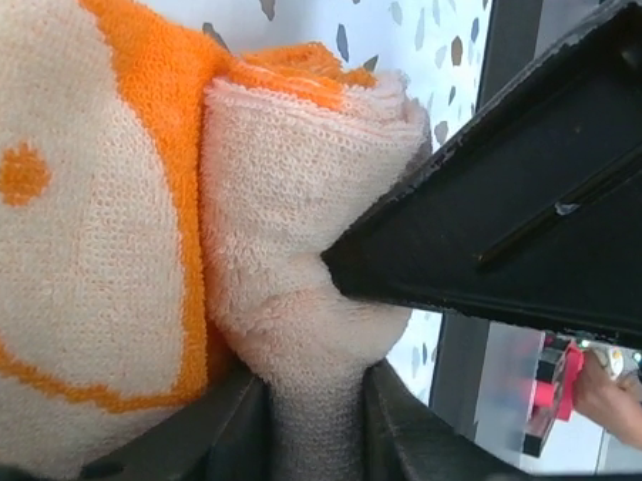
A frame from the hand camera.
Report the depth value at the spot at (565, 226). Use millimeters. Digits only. 104
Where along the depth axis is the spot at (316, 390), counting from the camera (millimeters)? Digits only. 117
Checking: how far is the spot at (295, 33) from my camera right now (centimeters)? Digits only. 15
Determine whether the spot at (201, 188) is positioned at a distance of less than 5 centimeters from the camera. Nope.
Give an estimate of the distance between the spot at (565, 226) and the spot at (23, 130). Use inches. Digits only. 4
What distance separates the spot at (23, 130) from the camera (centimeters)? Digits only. 8
